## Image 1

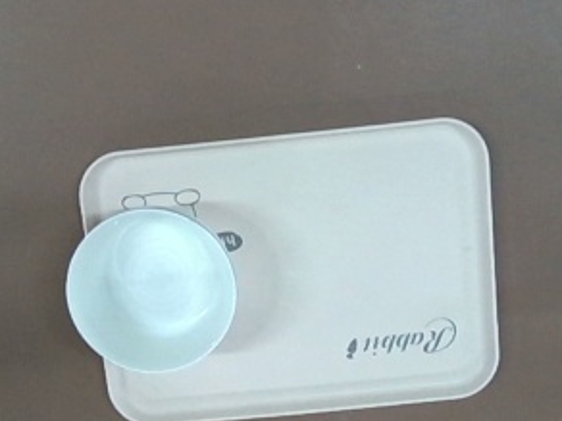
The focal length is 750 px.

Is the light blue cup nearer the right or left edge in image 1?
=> Left
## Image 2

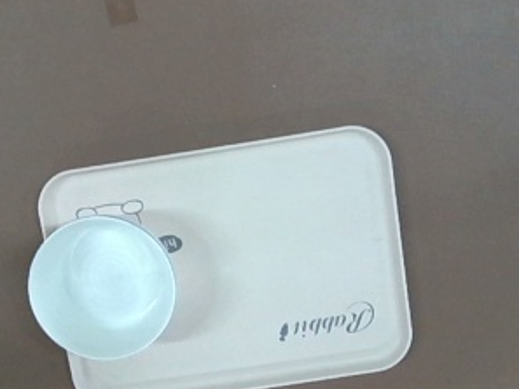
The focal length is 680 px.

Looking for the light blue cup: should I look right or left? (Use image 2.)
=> Left
